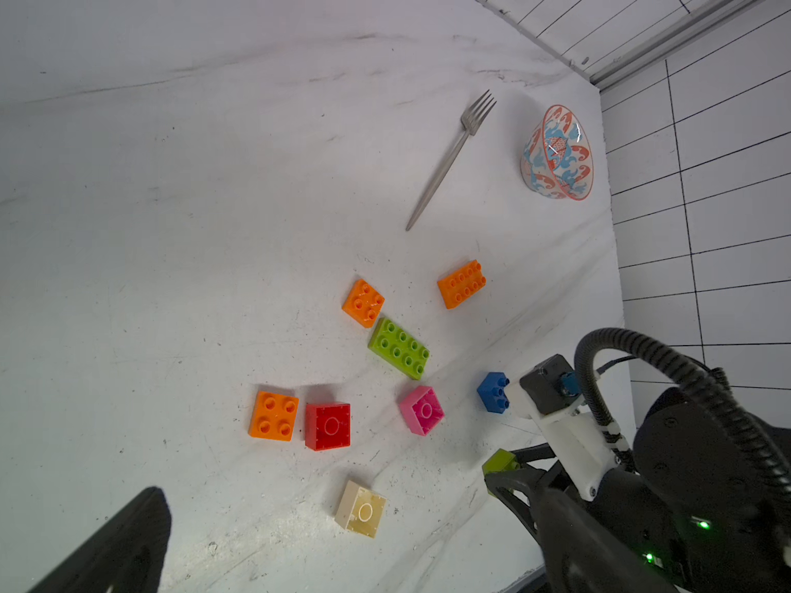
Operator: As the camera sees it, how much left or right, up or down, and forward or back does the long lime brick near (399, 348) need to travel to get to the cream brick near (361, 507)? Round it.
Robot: Left by 1 inch; down by 5 inches; back by 2 inches.
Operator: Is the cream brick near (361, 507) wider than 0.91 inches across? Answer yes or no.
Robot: Yes.
